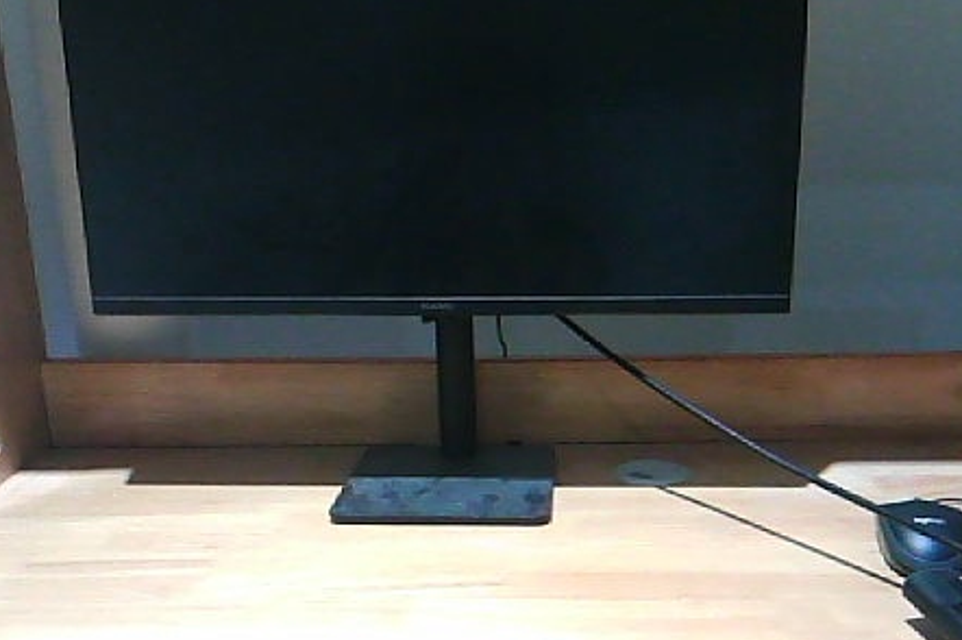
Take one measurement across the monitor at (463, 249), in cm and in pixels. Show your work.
Physical span ~ 54.9 cm
Endpoints: (88, 249), (793, 249)
Span in pixels = 793 - 88 = 705 px
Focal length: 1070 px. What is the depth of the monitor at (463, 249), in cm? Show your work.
Depth = focal length * physical span / span in pixels = 1070 * 54.9 / 705 = 83.3 cm
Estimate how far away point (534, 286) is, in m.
0.865
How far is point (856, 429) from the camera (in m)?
1.046
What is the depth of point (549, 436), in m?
1.034
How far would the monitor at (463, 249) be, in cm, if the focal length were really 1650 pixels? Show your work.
Depth = focal length * physical span / span in pixels = 1650 * 54.9 / 705 = 128.5 cm
